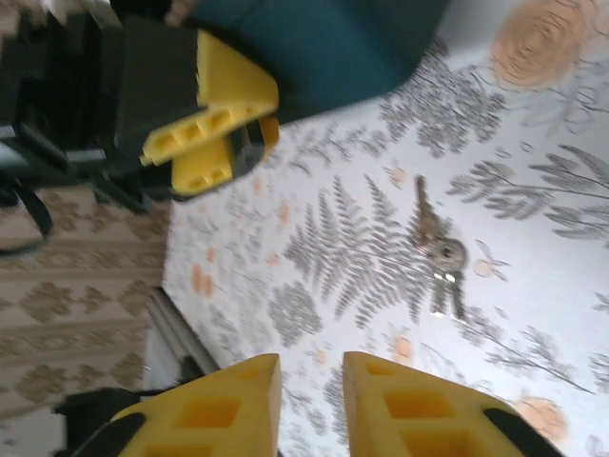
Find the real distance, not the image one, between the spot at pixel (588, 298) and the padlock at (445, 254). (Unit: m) I get 0.064 m.
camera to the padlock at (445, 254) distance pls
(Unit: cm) It's 19.3 cm away.
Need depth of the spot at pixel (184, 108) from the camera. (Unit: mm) Somewhere near 144 mm.
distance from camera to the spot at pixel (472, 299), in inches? I'd estimate 7.1 in.
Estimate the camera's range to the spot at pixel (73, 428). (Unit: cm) Around 32.2 cm.
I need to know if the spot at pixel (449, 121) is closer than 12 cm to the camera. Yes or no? No
